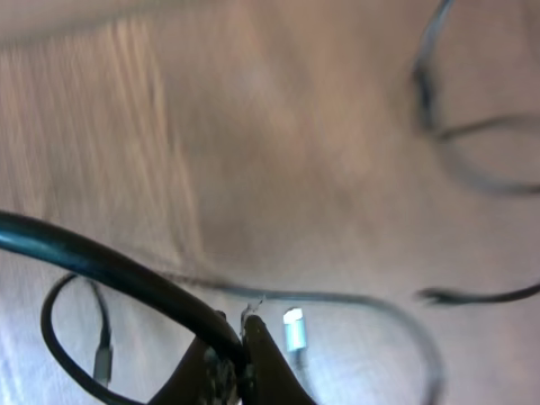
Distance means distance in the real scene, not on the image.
range pixel column 457, row 223 to pixel column 0, row 348 = 38.1 centimeters
pixel column 116, row 351 depth value = 27.4 centimeters
3D distance between pixel column 502, row 55 and pixel column 144, row 329 = 39.1 centimeters
